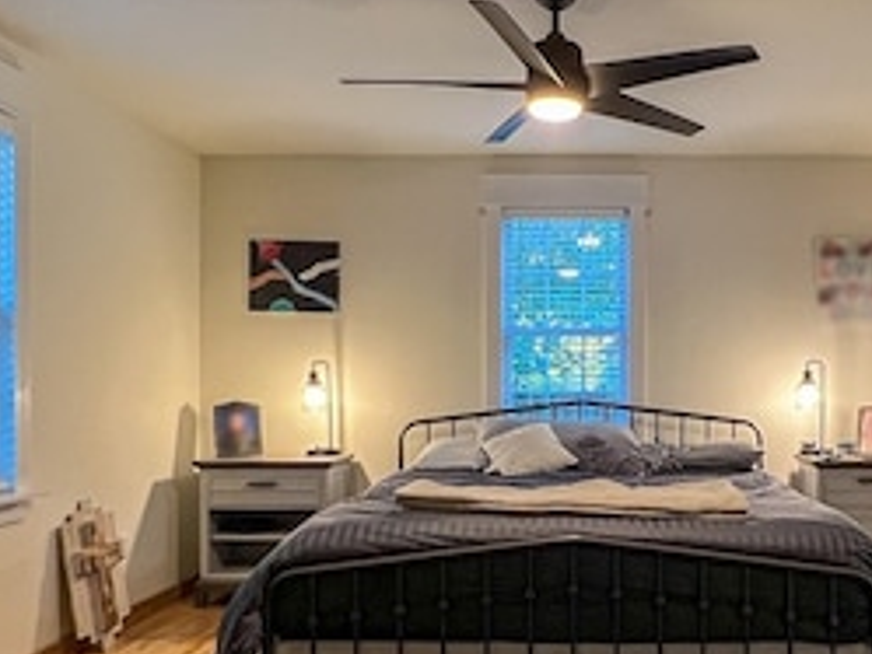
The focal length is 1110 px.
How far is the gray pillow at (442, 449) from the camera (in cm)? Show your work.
Opposite edges: (410, 461), (485, 461)
Actual size ≈ 36.6 cm
Apparent size = 485 - 410 = 75 px
Distance = focal length · actual size / apparent size = 1110 · 36.6 / 75 = 541.7 cm
